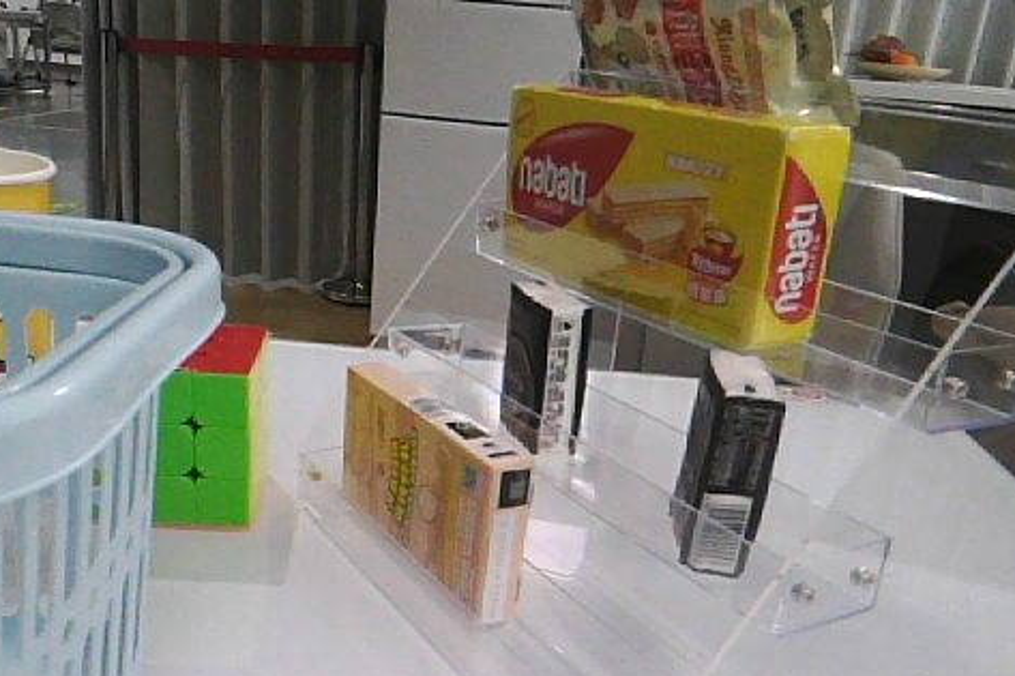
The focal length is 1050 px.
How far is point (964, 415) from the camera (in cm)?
38.4
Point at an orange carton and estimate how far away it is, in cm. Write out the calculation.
Location: (692, 213)
Opposite edges: (655, 313), (684, 106)
Size in the image = √((684 − 655)² + (313 − 106)²) = 209 px
Real size ≈ 9.0 cm
Depth = focal length × real size ÷ size in the image = 1050 × 9.0 ÷ 209 = 45.2 cm
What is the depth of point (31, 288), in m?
0.391
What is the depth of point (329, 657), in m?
0.477
